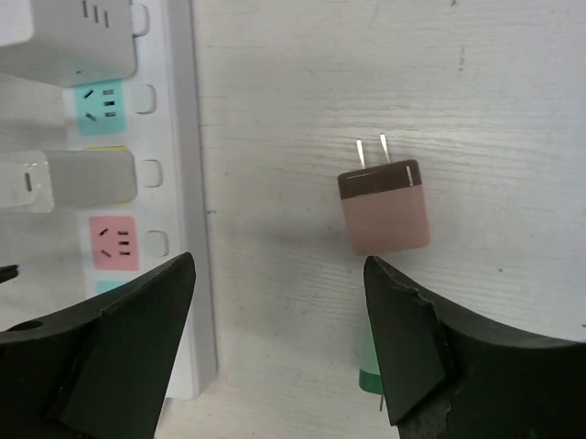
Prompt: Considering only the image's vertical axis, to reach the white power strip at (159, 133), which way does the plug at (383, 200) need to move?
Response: Up

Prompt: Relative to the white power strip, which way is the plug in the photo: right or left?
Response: Right

